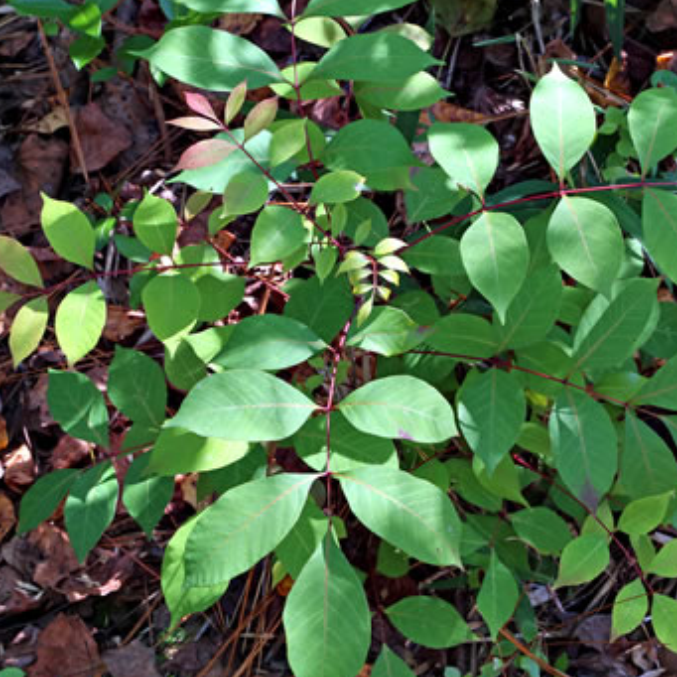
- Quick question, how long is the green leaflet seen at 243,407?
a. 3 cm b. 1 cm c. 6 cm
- c
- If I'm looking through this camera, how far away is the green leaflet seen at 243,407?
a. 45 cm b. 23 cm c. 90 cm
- a
